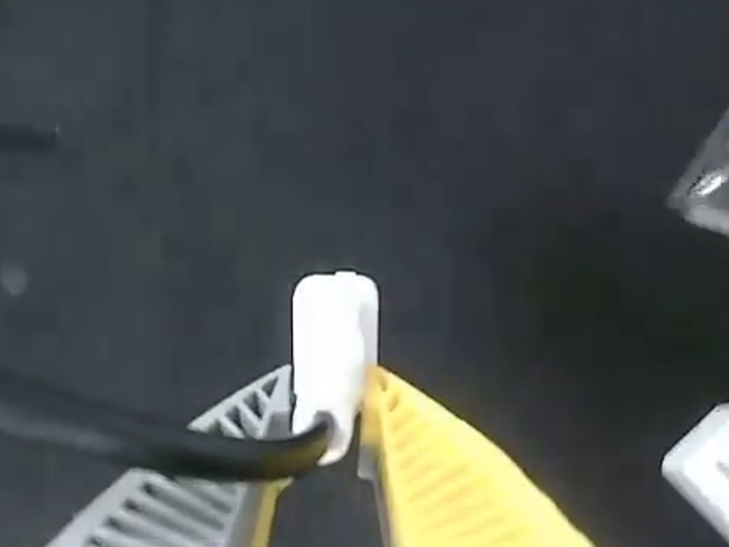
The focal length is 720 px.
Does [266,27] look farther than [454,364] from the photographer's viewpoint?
Yes

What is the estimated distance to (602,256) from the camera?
252 millimetres

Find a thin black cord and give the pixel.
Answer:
[16, 404]

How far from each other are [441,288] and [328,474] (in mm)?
74

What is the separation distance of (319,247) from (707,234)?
134 millimetres

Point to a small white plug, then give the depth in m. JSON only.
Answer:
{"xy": [335, 341], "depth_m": 0.119}

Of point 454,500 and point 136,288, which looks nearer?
point 454,500

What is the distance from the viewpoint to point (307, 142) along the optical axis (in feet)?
0.876

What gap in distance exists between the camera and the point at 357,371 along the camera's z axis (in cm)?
12.1

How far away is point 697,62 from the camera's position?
26.8cm

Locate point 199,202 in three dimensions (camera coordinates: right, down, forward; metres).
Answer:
(-0.060, -0.026, 0.263)

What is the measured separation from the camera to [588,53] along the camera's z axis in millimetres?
271

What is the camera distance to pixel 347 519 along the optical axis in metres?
0.236

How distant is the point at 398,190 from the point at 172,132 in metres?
0.088

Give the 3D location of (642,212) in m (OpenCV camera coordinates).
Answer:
(0.097, -0.021, 0.255)

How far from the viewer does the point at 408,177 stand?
0.262m

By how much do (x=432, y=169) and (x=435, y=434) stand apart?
167 millimetres

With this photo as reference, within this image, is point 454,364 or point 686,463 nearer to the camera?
point 686,463

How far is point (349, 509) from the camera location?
0.236 metres
